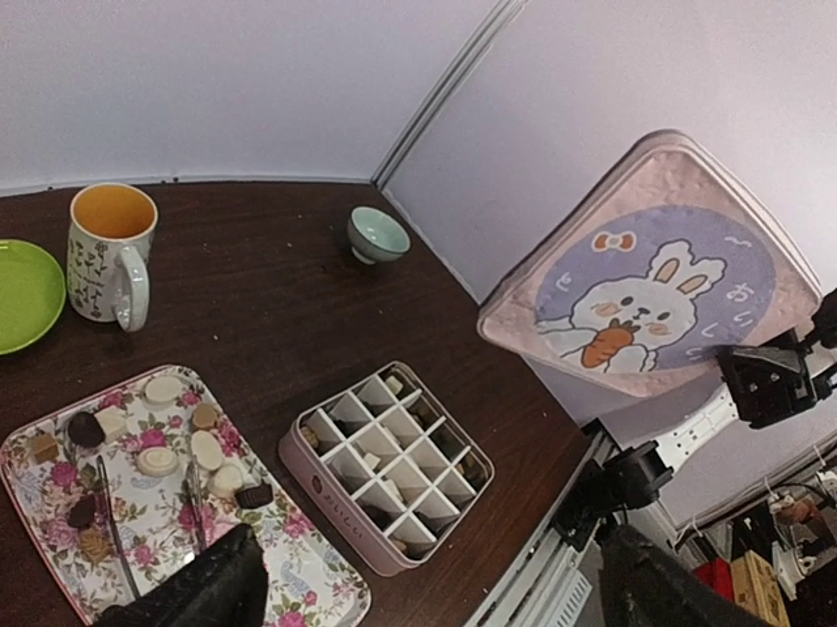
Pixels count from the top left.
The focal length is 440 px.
<question>Which half of a mirrored copy of this photo contains the floral mug, left or right?</question>
<answer>right</answer>
<question>From the camera's view, which side of the gripper, right or left, is the same side the floral mug is on?</question>
<answer>left</answer>
